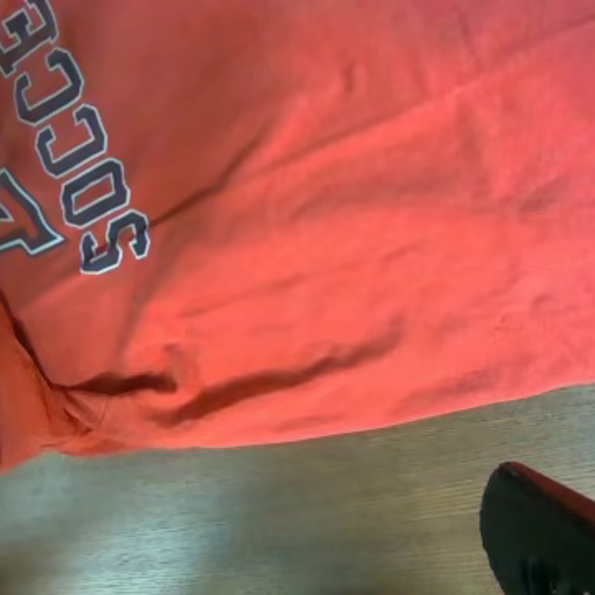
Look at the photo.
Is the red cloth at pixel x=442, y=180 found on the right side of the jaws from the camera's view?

Yes

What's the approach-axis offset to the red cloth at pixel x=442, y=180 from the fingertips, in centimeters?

To be level with the red cloth at pixel x=442, y=180, the gripper must still advance 16.2 cm.

